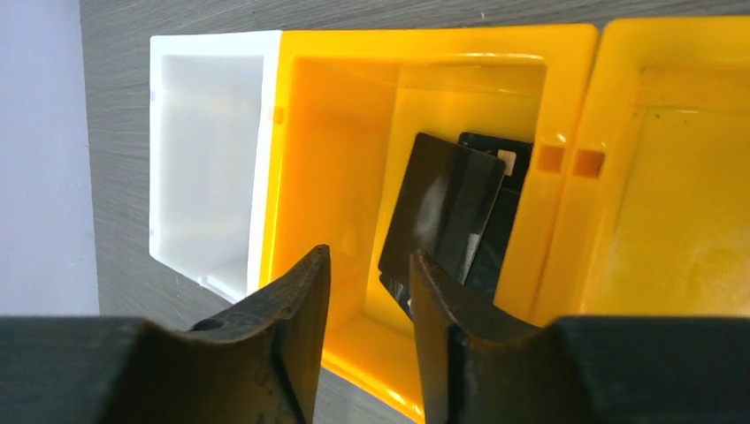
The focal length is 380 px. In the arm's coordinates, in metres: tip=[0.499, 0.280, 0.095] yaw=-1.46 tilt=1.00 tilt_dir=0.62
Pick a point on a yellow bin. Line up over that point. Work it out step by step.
Yellow bin: pixel (425, 40)
Where the gripper would land: (442, 241)
Gap right in the image ≈ 0.024 m (measured in the arm's xy plane; from this camera angle, the point appears left of the landing spot)
Gap up in the image ≈ 0.078 m
Image right, in the arm's axes = (cos(yaw), sin(yaw)) = (cos(-1.46), sin(-1.46)) = (0.111, -0.994)
Image up, in the arm's axes = (-sin(yaw), cos(yaw)) = (0.994, 0.111)
Move = gap right · image right + gap up · image up = 0.024 · (0.111, -0.994) + 0.078 · (0.994, 0.111) = (0.080, -0.015) m
New position = tip + move = (0.499, 0.280) + (0.080, -0.015) = (0.579, 0.265) m
Length of the move = √(0.080² + (-0.015)²) = 0.081 m
Lined up before the move (within 0.02 m)? 0.081 ≥ 0.02, so no
